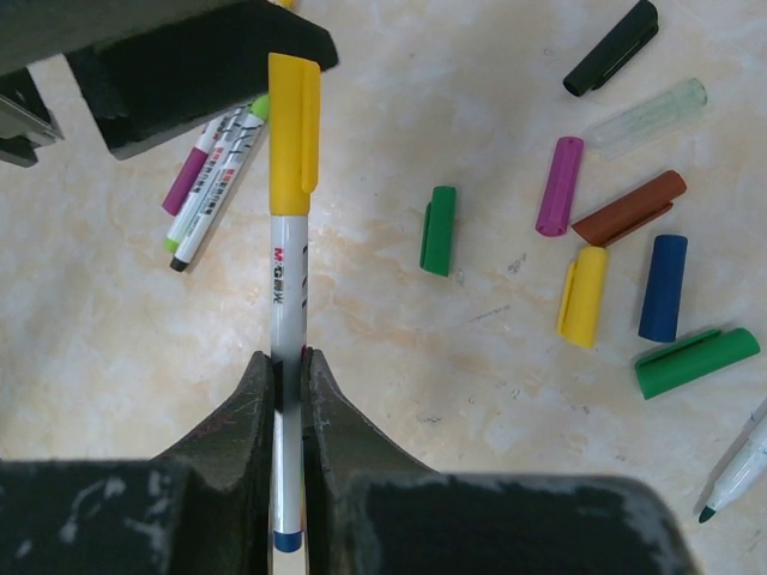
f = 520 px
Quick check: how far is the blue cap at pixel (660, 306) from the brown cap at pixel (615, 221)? 3.8 centimetres
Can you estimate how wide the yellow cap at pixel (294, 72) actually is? 1.2 centimetres
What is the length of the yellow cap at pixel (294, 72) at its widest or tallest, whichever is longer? 3.9 centimetres
